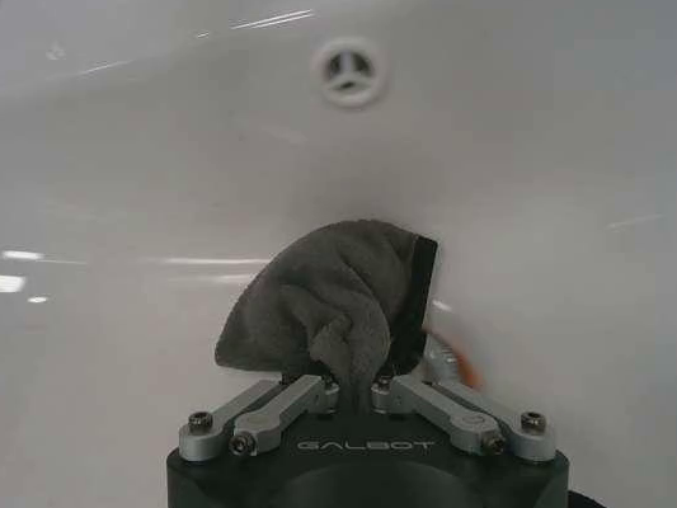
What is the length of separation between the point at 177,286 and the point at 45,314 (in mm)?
78

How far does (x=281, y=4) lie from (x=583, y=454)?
211 mm

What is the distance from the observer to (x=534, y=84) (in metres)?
0.18

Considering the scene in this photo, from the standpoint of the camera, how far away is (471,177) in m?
0.21

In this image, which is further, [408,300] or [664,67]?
[408,300]

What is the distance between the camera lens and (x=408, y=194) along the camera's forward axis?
21.6 centimetres

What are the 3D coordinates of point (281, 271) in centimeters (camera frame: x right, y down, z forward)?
(-2.4, 0.7, 20.5)

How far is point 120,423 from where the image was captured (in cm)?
24.4

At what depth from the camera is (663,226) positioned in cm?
20.2

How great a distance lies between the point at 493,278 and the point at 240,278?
12.0cm

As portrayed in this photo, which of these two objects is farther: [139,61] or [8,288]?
[8,288]

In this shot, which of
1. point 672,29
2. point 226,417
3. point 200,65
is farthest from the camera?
point 200,65

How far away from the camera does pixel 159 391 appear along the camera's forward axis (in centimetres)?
24.5

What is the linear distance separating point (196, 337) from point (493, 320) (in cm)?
14.3

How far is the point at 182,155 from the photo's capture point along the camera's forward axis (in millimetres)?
215

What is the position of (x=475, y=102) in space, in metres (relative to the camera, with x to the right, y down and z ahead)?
(0.051, -0.057, 0.188)

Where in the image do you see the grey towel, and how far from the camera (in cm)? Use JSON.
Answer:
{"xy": [330, 297], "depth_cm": 20.0}

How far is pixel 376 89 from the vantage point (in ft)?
0.62

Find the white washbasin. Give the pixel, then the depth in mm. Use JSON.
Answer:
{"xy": [116, 202], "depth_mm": 235}
